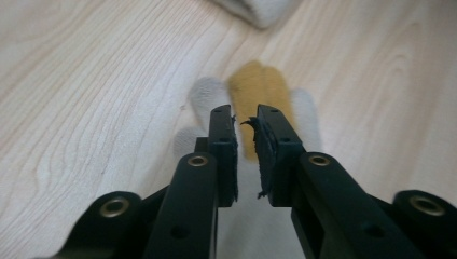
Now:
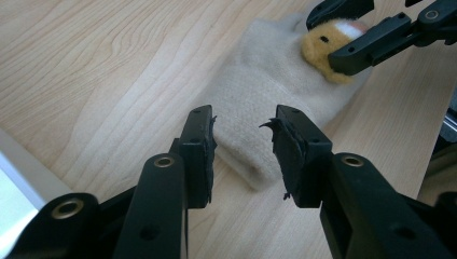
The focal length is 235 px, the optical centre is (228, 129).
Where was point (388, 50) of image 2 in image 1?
moved
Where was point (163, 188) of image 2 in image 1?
on the gripper
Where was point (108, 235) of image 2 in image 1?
on the gripper
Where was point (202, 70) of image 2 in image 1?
hidden
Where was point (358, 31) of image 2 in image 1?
moved
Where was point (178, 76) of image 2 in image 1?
hidden
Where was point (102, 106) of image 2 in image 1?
out of view
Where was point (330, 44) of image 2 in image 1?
moved
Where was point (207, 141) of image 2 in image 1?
on the gripper
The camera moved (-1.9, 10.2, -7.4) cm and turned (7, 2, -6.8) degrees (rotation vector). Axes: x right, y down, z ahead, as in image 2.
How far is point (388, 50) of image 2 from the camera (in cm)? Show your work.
Match in image 1: it moved, so can't triangulate
Depth ≈ 12.8 cm
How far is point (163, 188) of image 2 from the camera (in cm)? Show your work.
Match in image 1: it moves with the camera, so can't triangulate
Depth ≈ 6.4 cm
